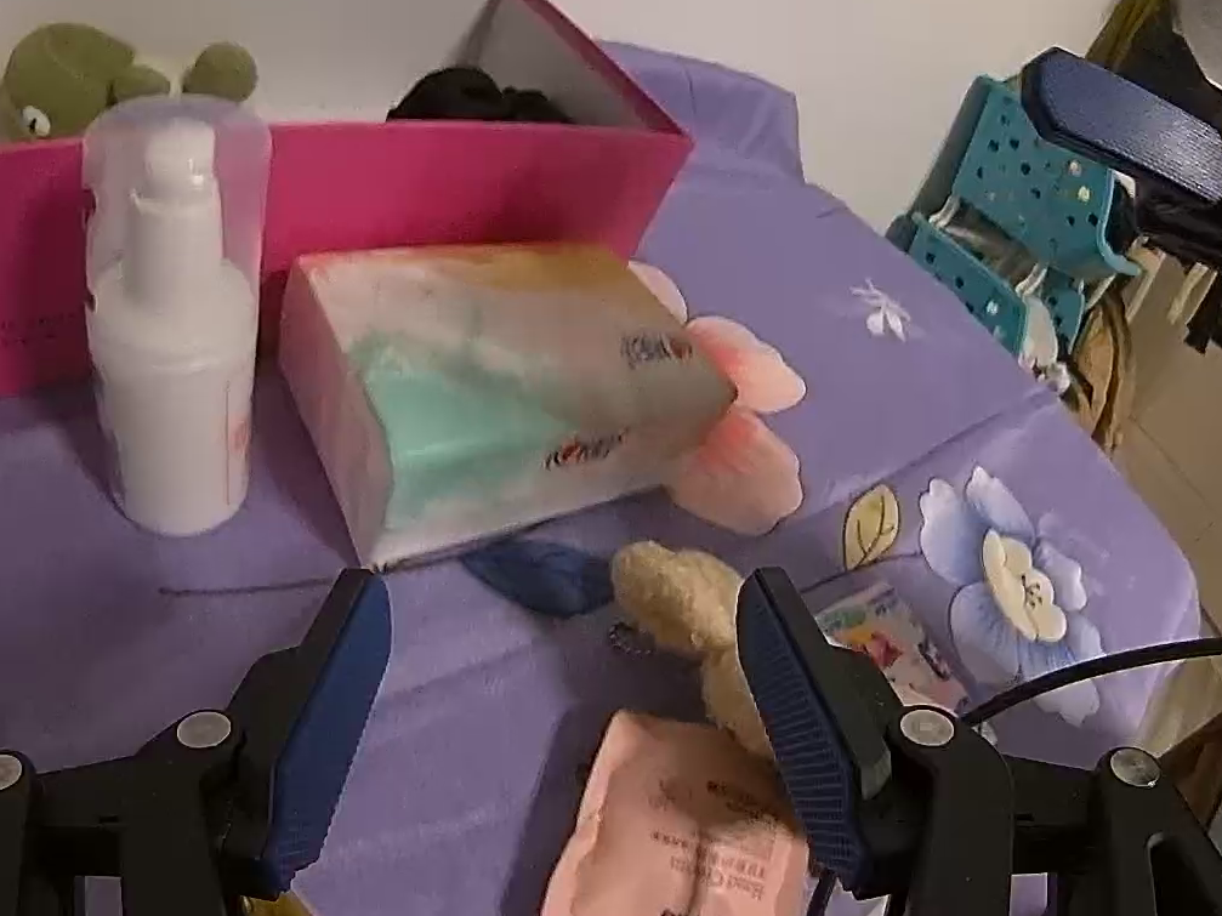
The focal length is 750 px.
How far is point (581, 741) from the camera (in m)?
0.192
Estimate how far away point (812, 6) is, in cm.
57.4
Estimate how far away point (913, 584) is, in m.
0.280
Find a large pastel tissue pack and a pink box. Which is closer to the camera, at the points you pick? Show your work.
Large pastel tissue pack: pixel (483, 388), depth ≈ 20.0 cm
Pink box: pixel (341, 27), depth ≈ 34.1 cm
Comparison: 20.0 < 34.1
Answer: large pastel tissue pack
